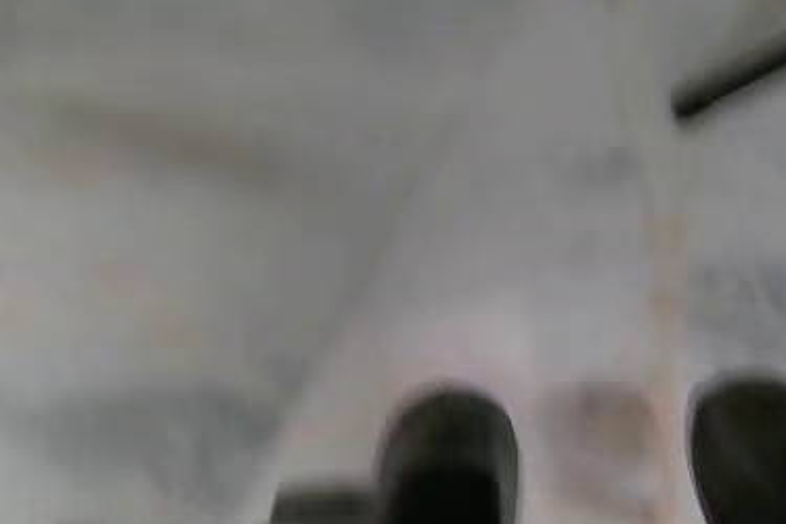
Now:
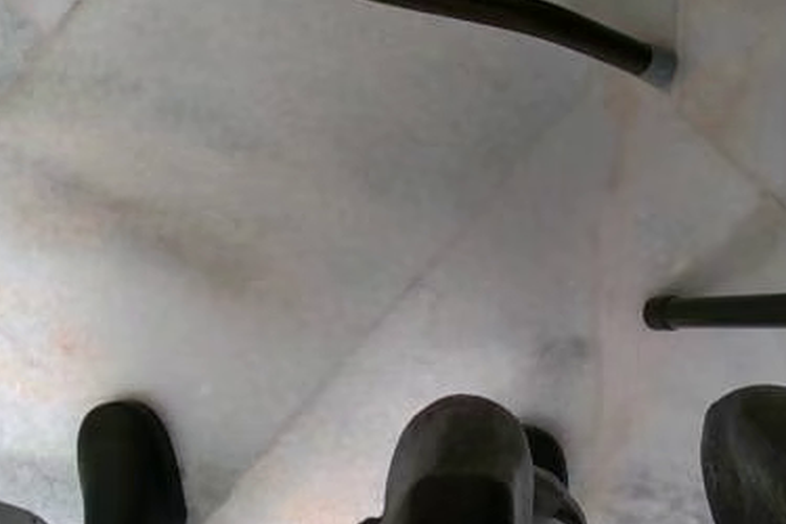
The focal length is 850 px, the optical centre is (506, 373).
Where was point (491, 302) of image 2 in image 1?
[522, 134]
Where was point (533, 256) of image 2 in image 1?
[552, 81]
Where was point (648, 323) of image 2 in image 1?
[679, 113]
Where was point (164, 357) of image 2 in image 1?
[209, 261]
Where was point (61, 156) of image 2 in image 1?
[60, 84]
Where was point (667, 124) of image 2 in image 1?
out of view
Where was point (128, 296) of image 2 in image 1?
[159, 208]
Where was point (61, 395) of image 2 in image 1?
[110, 324]
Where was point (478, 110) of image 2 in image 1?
out of view
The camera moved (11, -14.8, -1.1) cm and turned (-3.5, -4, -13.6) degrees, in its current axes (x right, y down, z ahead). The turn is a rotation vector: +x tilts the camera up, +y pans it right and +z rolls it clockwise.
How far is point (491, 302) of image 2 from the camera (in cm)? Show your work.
Same point in image 1: (522, 134)
Lens distortion: small
Without the rotation = (522, 134) rotated by (3.5, 4, 13.6) degrees = (645, 94)
Shift in y = 94 − 302 = -208 px
Pixels from centre = 94 − 373 = -279 px
Depth = (focal length × move down − pixels from centre × move ahead) ÷ shift = (850 × (-14.8) − (-279) × (-1.1)) ÷ (-208) = (-12580 − 306.9) ÷ (-208) = -12886.9 ÷ (-208) = 62.0 cm
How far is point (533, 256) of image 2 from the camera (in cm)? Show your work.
Same point in image 1: (552, 81)
Lens distortion: small
Without the rotation = (552, 81) rotated by (3.5, 4, 13.6) degrees = (689, 46)
Shift in y = 46 − 256 = -210 px
Pixels from centre = 46 − 373 = -327 px
Depth = (focal length × move down − pixels from centre × move ahead) ÷ shift = (850 × (-14.8) − (-327) × (-1.1)) ÷ (-210) = (-12580 − 359.7) ÷ (-210) = -12939.7 ÷ (-210) = 61.6 cm
